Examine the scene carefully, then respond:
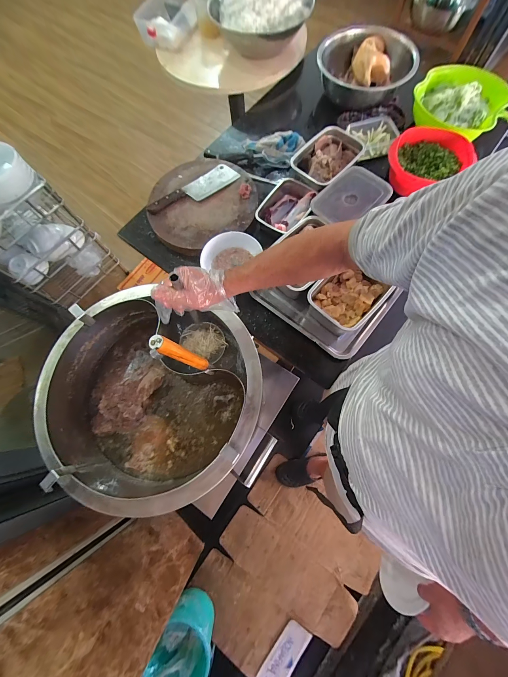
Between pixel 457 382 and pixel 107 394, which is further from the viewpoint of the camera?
pixel 107 394

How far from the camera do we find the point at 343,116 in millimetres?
893

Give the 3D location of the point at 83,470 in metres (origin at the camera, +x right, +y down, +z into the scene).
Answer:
(-0.360, 0.279, 0.554)

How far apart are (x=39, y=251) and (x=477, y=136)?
157.9cm

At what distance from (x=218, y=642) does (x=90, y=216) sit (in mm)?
2103

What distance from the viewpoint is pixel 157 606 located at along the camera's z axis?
71.3 cm

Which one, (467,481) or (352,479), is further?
(352,479)

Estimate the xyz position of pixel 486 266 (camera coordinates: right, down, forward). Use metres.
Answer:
(0.177, -0.055, 0.200)

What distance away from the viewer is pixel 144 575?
771mm

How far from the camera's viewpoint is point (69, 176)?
1572mm

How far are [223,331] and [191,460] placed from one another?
1.087ft

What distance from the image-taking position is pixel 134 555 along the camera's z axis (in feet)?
2.645

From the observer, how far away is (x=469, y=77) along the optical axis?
0.785m

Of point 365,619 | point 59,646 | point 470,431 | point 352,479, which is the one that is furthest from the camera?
point 365,619

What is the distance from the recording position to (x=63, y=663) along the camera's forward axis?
484mm

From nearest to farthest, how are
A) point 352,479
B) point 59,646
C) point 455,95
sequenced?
point 352,479 → point 59,646 → point 455,95

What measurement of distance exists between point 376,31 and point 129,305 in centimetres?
119.3

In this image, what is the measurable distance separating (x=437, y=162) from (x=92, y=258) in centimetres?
143.5

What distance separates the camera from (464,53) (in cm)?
163.4

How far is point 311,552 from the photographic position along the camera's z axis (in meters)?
1.123

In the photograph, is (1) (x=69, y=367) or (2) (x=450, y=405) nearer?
(2) (x=450, y=405)

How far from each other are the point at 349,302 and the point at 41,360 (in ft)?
5.109

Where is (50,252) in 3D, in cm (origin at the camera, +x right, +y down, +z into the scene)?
(-85.0, -36.0, 109.8)
